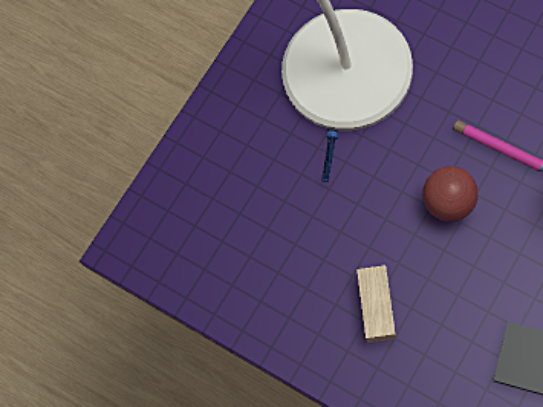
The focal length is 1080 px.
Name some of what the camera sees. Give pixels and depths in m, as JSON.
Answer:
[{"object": "ball", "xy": [450, 193], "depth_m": 1.069}, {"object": "block", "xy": [377, 303], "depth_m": 1.077}, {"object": "marker", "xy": [502, 147], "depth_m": 1.122}]

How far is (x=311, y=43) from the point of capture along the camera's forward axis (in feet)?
3.88

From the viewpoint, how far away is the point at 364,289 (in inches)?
42.63

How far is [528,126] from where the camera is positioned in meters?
1.14

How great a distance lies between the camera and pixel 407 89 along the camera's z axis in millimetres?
1158

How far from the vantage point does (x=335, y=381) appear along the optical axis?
1.08 metres

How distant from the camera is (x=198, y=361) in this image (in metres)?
1.85
